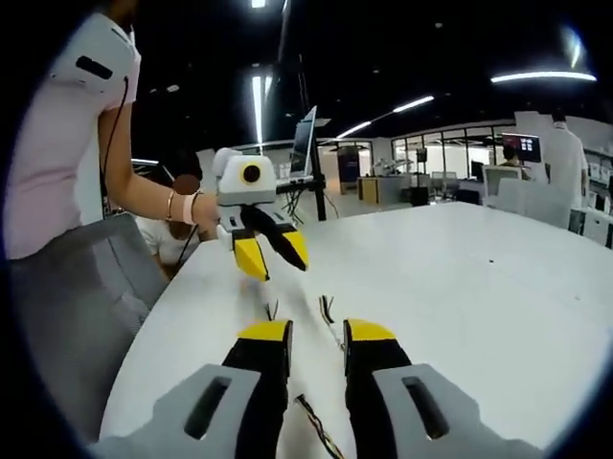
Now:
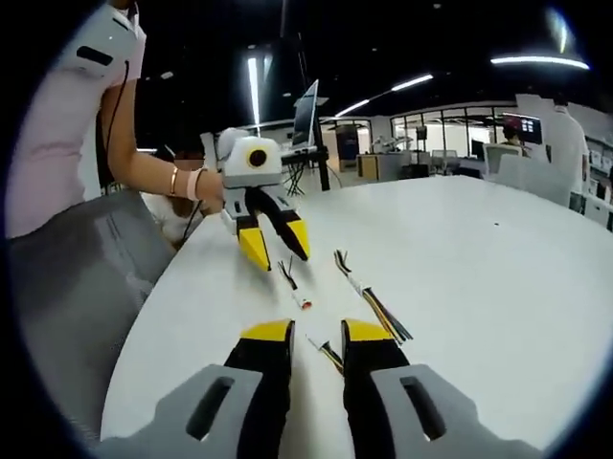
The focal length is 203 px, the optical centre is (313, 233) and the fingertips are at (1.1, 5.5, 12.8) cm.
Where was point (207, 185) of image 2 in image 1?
[203, 209]
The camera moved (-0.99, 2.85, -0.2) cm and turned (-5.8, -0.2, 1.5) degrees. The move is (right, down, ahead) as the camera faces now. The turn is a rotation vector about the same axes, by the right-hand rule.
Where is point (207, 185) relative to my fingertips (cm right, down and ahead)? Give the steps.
Match in image 1: (203, 209)
Lens distortion: too large to triangulate
Depth by eye ≈ 27.3 cm
Right of the camera ≈ -16.2 cm
Down from the camera ≈ -7.3 cm
Offset = (right, down, depth) − fingertips = (-16.2, -7.3, 27.3) − (1.1, 5.5, 12.8) = (-17.3, -12.8, 14.5) cm
Is that point where the fingertips would close? no
